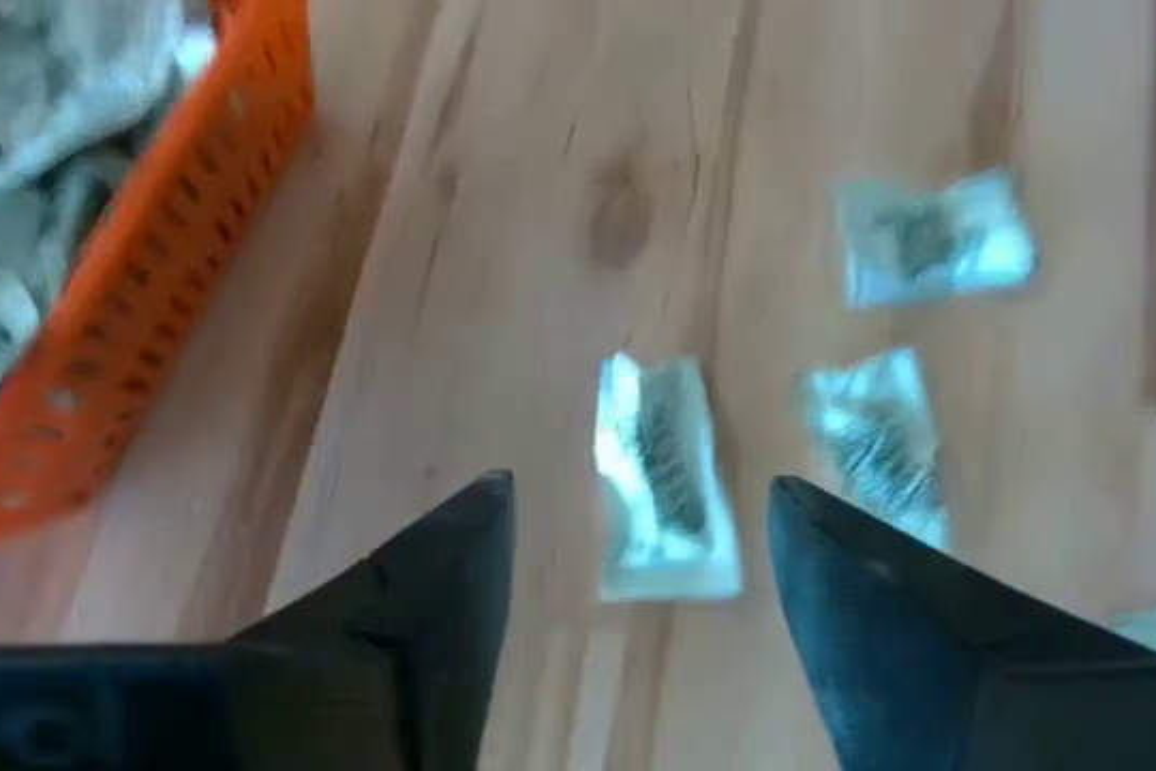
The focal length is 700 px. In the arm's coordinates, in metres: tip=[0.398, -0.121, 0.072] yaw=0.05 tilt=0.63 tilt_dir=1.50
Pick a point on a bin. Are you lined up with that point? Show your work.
Bin: pixel (93, 322)
Where the gripper would land if lowered straight down: (606, 541)
Offset right in the image: about -0.104 m
Offset up in the image: about 0.038 m
Image right, in the arm's axes = (cos(yaw), sin(yaw)) = (cos(0.05), sin(0.05)) = (0.999, 0.050)
Image up, in the arm's axes = (-sin(yaw), cos(yaw)) = (-0.050, 0.999)
Move = offset right * image right + offset up * image up = -0.104 * (0.999, 0.050) + 0.038 * (-0.050, 0.999) = (-0.106, 0.033) m
New position = tip + move = (0.398, -0.121) + (-0.106, 0.033) = (0.292, -0.088) m
Length of the move = sqrt((-0.106)^2 + 0.033^2) = 0.111 m
Lined up (within 0.02 m)? 0.111 >= 0.02, so no
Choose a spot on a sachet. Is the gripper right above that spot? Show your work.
Sachet: pixel (662, 472)
Where the gripper would land if lowered straight down: (606, 541)
Offset right in the image: about 0.014 m
Offset up in the image: about 0.017 m
Image right, in the arm's axes = (cos(yaw), sin(yaw)) = (cos(0.05), sin(0.05)) = (0.999, 0.050)
Image up, in the arm's axes = (-sin(yaw), cos(yaw)) = (-0.050, 0.999)
Move = offset right * image right + offset up * image up = 0.014 * (0.999, 0.050) + 0.017 * (-0.050, 0.999) = (0.013, 0.018) m
New position = tip + move = (0.398, -0.121) + (0.013, 0.018) = (0.411, -0.103) m
Length of the move = sqrt(0.013^2 + 0.018^2) = 0.022 m
Lined up (within 0.02 m)? 0.022 >= 0.02, so no
